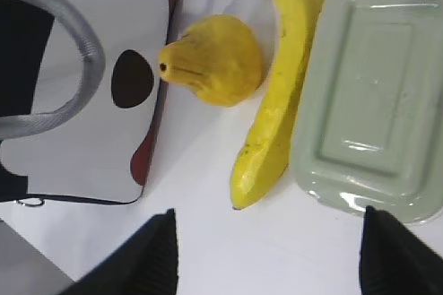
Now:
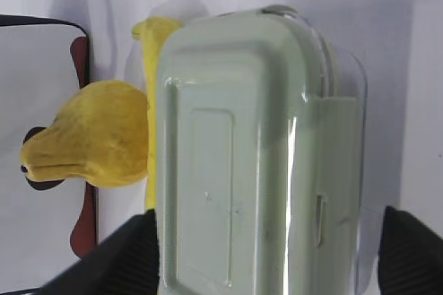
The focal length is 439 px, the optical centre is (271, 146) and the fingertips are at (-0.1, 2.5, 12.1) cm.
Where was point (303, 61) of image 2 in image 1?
out of view
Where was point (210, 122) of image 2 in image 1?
[389, 31]
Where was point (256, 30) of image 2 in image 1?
out of view
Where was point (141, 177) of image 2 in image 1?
[240, 100]
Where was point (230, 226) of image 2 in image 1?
[395, 106]
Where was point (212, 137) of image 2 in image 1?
[389, 42]
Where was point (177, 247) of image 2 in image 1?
[327, 131]
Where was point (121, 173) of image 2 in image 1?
[231, 91]
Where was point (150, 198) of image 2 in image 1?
[270, 108]
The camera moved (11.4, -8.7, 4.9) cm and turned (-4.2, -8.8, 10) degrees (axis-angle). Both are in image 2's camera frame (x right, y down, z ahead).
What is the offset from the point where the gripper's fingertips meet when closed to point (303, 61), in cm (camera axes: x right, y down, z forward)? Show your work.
Match in image 1: out of view, so can't triangulate
Depth: about 15.0 cm
Right of the camera = (x - centre x) * depth / focal length = (303 - 271) * 15.0 / 439 = 1.1 cm
Down from the camera = (y - centre y) * depth / focal length = (61 - 146) * 15.0 / 439 = -2.9 cm
From the fingertips = (right, down, depth) - fingertips = (1.1, -2.9, 15.0) - (-0.1, 2.5, 12.1) = (1.2, -5.4, 2.9) cm
Between the fingers? no
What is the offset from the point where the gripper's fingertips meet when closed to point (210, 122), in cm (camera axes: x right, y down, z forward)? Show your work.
Match in image 1: (389, 31)
Lens distortion: small
With the camera's turn undone = (389, 31) rotated by (4.2, 8.8, -10) degrees = (442, -38)
Shift in x = 442 - 210 = 232 px
Pixels from centre = 442 - 271 = 171 px
Depth = (focal length * move right - pixels from centre * move ahead) / shift = (439 * 11.4 - 171 * 4.9) / 232 = (5004.6 - 837.9) / 232 = 4166.7 / 232 = 18.0 cm
Right of the camera = (x - centre x) * depth / focal length = (210 - 271) * 18.0 / 439 = -2.5 cm
Down from the camera = (y - centre y) * depth / focal length = (122 - 146) * 18.0 / 439 = -1.0 cm
From the fingertips = (right, down, depth) - fingertips = (-2.5, -1.0, 18.0) - (-0.1, 2.5, 12.1) = (-2.4, -3.5, 5.9) cm
Between the fingers? no
